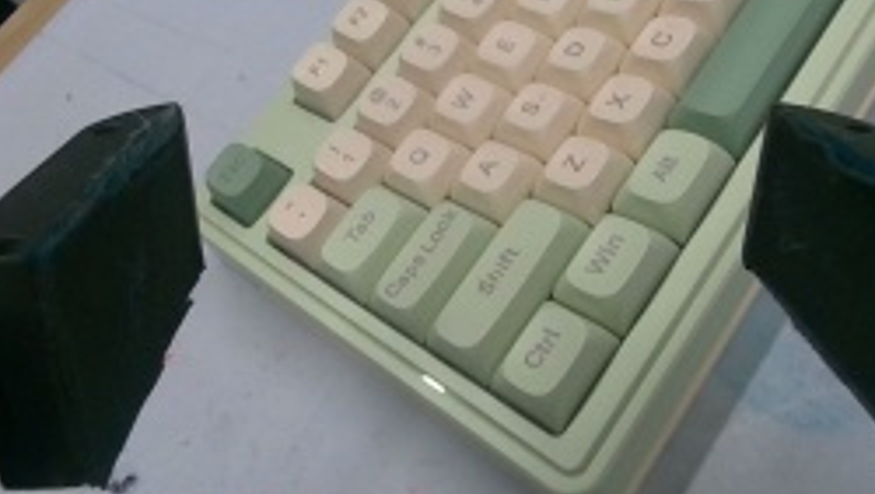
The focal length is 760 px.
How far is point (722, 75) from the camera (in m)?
0.168
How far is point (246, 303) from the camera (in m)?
0.232
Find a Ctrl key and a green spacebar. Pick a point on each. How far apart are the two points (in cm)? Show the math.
Ctrl key: at (561, 355), depth: about 14.9 cm
Green spacebar: at (729, 96), depth: about 16.4 cm
Offset in the image plane: about 6.6 cm
Depth offset = 16.4 - 14.9 = 1.5 cm
Straight-line distance = sqrt(offset in the image plane^2 + depth offset^2) = sqrt(6.6^2 + 1.5^2) = 6.8 cm
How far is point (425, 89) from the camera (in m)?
0.201
